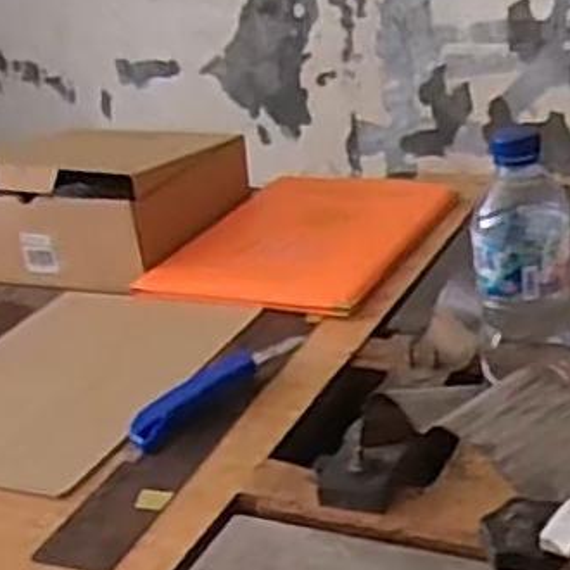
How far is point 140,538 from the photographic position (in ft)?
2.317

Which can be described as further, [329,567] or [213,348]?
[213,348]

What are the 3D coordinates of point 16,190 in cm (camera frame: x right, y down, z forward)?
(-28.4, -9.8, 114.5)

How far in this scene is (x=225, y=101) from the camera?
205.7 centimetres

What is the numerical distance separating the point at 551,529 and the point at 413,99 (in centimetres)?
159.1

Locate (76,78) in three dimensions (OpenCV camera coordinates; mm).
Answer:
(-426, -422, 2237)

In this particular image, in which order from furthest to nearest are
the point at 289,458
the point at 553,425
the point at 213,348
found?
the point at 213,348 > the point at 289,458 > the point at 553,425

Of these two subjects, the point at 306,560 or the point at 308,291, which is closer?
the point at 306,560

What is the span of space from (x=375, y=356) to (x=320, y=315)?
0.323 ft

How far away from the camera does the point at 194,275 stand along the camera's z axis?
1.109 metres

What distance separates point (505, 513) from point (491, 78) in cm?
152.1

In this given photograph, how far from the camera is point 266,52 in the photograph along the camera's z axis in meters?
1.993

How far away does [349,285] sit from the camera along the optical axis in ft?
3.386

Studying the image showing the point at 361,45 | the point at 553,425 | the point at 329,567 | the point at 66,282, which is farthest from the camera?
the point at 361,45

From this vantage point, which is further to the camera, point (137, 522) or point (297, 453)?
point (297, 453)

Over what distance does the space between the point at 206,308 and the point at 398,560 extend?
435 mm

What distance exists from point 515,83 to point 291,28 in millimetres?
441

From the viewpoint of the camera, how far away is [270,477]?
2.492 feet

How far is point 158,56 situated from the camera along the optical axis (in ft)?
6.945

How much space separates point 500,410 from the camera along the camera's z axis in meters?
0.527

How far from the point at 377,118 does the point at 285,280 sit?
0.920 meters

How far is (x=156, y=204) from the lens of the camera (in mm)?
1117

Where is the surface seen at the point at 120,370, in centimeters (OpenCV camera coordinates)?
(-14.6, 7.7, 94.0)
